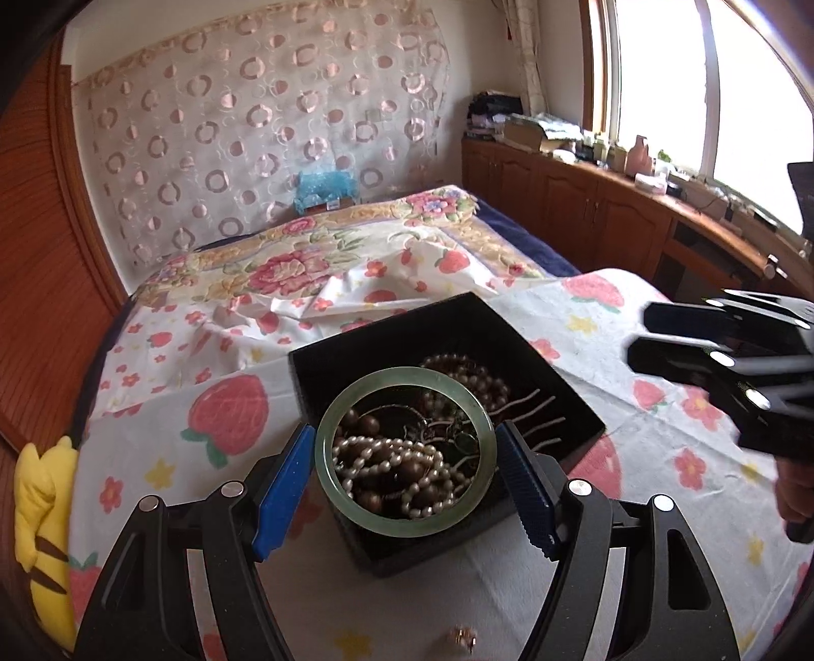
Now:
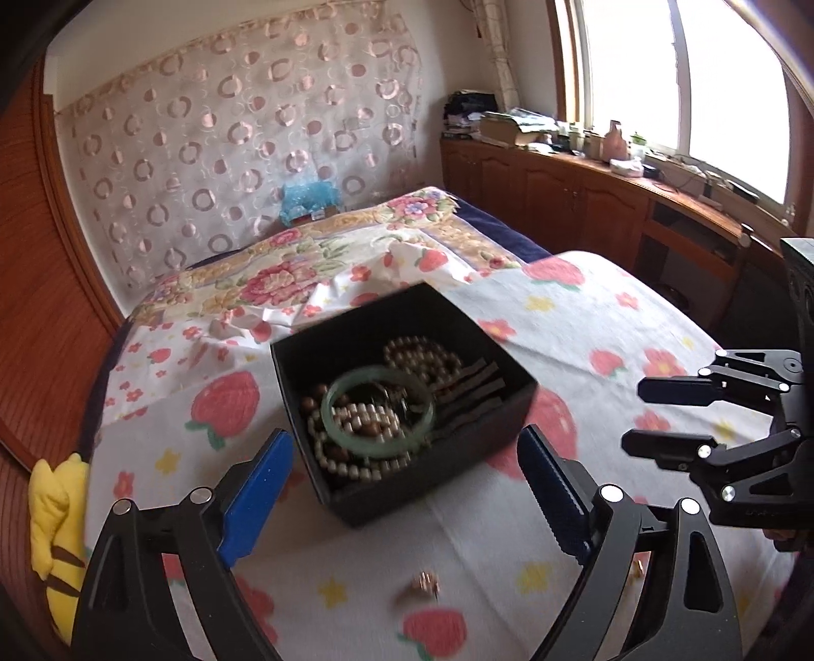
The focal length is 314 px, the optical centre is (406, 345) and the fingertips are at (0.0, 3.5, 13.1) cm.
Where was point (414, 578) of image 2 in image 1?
[447, 632]
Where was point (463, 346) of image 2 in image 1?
[511, 371]
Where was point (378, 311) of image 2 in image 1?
[413, 324]
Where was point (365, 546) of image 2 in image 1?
[392, 597]
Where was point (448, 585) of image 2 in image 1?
[485, 638]
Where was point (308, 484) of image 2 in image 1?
[326, 516]
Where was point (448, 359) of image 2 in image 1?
[492, 385]
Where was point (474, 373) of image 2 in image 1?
[525, 404]
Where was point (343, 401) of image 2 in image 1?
[370, 428]
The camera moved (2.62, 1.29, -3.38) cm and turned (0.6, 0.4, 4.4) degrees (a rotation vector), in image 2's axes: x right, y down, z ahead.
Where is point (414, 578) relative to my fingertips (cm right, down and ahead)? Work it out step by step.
Match in image 1: (447, 632)
Lens distortion: too large to triangulate
Estimated depth ≈ 13.8 cm
Right of the camera ≈ 0.4 cm
Down from the camera ≈ 12.9 cm
From the fingertips = (right, down, depth) − fingertips = (0.4, 12.9, 13.8) − (0.0, 3.5, 13.1) = (0.4, 9.4, 0.7) cm
Would the fingertips close on that exact spot? no
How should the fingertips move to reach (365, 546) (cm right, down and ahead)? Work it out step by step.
Match in image 1: (392, 597)
Lens distortion: too large to triangulate
Estimated depth ≈ 15.5 cm
Right of the camera ≈ -2.4 cm
Down from the camera ≈ 11.8 cm
From the fingertips = (right, down, depth) − fingertips = (-2.4, 11.8, 15.5) − (0.0, 3.5, 13.1) = (-2.4, 8.3, 2.4) cm
Would the fingertips close on that exact spot? no
